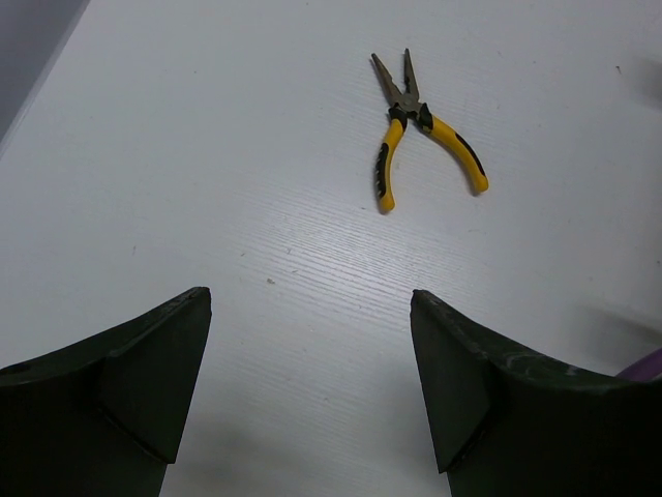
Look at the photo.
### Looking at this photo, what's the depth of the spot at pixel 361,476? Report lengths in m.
I'd say 0.312 m.

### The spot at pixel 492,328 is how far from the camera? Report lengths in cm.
Its depth is about 34.3 cm.

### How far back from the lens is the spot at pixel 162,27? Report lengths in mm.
Roughly 376 mm from the viewpoint.

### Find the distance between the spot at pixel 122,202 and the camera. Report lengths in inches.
About 13.4 in from the camera.

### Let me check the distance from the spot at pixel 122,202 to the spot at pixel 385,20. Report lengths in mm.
My estimate is 301 mm.

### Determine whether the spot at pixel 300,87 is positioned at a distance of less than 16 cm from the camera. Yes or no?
no

